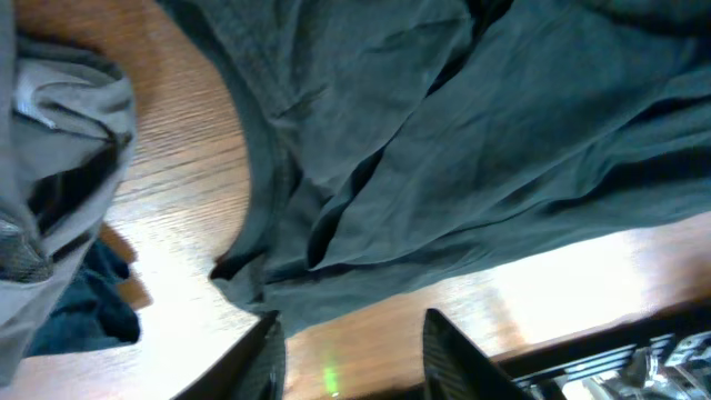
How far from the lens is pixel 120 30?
6.06 inches

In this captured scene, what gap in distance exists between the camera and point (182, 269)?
0.239 m

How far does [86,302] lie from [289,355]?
0.165 meters

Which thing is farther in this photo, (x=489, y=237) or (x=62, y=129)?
(x=489, y=237)

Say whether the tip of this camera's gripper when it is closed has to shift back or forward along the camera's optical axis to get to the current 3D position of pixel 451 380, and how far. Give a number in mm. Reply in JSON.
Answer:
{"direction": "back", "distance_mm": 27}

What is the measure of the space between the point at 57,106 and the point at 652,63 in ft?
0.965

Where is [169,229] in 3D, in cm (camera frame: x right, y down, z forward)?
(-11.4, 1.7, 21.9)

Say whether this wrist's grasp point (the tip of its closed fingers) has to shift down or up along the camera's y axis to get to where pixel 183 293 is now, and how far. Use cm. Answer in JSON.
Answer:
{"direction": "down", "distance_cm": 3.2}

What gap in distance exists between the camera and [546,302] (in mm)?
353

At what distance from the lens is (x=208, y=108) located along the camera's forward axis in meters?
0.180

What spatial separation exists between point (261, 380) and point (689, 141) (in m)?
0.291

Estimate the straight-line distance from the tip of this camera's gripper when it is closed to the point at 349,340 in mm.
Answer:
248

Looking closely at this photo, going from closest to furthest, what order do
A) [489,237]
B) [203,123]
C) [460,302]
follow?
[203,123]
[489,237]
[460,302]

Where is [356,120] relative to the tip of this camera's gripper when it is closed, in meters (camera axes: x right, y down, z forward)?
(0.000, -0.075, 0.092)

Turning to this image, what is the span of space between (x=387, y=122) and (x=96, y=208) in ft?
0.490

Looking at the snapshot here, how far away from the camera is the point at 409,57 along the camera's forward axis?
0.583 ft

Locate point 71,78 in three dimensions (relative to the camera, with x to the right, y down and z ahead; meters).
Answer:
(-0.112, -0.048, 0.140)

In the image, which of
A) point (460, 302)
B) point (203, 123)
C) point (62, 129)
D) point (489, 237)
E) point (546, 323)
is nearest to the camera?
point (62, 129)

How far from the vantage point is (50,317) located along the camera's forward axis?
0.221 m

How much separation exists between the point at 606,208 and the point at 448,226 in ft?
0.398

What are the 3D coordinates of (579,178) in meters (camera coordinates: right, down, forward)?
(0.144, -0.015, 0.232)

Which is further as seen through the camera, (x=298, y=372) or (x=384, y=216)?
(x=298, y=372)

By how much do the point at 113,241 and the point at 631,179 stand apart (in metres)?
0.342

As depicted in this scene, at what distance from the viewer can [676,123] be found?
8.45 inches

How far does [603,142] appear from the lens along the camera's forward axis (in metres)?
0.222

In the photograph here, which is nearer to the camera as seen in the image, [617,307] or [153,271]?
[153,271]

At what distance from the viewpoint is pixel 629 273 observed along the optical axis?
1.156ft
